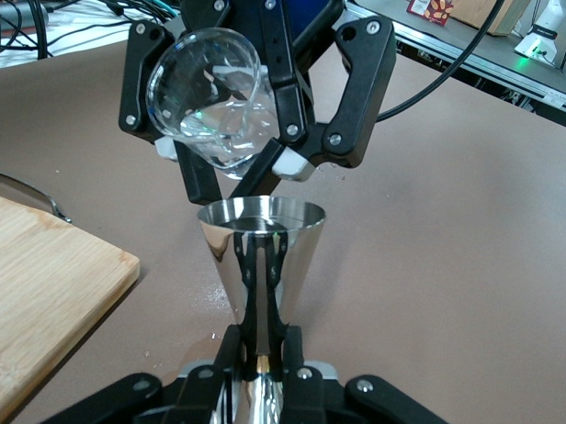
Which one is more in the foreground, the spot at pixel x=353, y=265 or the spot at pixel x=340, y=161? Tell me briefly.
The spot at pixel x=340, y=161 is closer.
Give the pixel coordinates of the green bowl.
I can't tell, because I don't see any green bowl.
Where in the image do you see a tilted cup, and how far from the camera (in mm)?
x=209, y=98, 174 mm
Pick the nearer of the spot at pixel x=385, y=362 and the spot at pixel x=250, y=25. Tell me briefly.
The spot at pixel x=250, y=25 sits closer.
Point to the jigger, then give the depth in mm.
x=261, y=254, 117 mm
